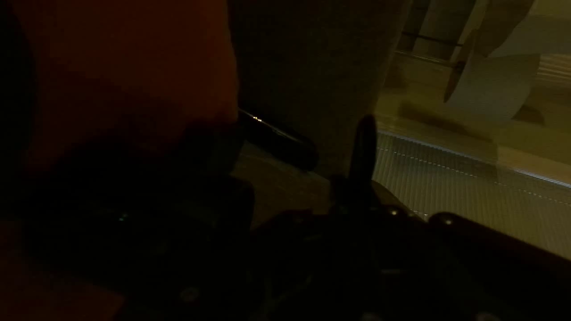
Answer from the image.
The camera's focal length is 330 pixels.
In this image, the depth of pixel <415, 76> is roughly 1.716 m.
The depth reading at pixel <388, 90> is 1.661 m.
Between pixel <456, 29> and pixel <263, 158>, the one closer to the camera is pixel <263, 158>.
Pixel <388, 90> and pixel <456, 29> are 0.426 m apart.
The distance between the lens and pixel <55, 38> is 0.131 m.
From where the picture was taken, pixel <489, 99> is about 1.105 m away.
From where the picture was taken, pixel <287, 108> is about 0.457 m away.
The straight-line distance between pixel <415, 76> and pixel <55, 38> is 1.802 m.
